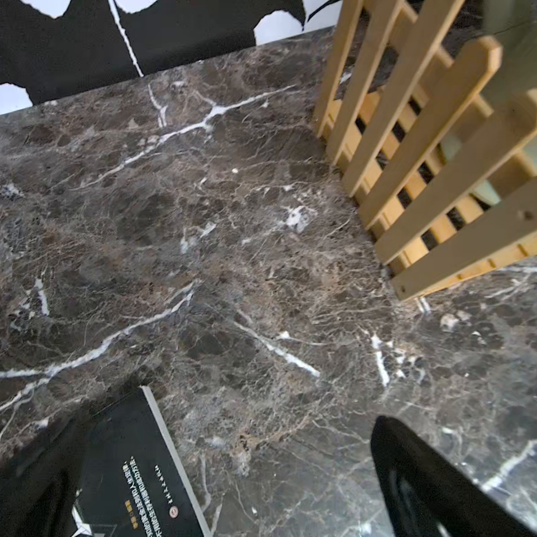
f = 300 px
the black book at (x=136, y=498) relative to gripper = left: 6.6 centimetres, down: 15.9 centimetres, forward: 6.1 centimetres
